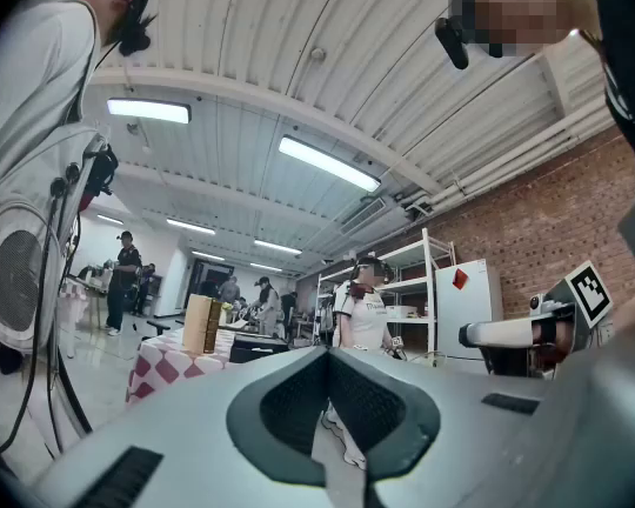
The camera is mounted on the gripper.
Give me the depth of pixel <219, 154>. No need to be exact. It's 2.3 m away.
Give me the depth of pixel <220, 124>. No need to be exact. It's 1.8 m away.
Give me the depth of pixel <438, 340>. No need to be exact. It's 1.5 m away.
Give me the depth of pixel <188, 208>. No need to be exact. It's 4.0 m away.
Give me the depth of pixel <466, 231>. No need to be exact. It's 2.0 m away.
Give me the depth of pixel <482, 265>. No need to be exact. It's 1.2 m away.
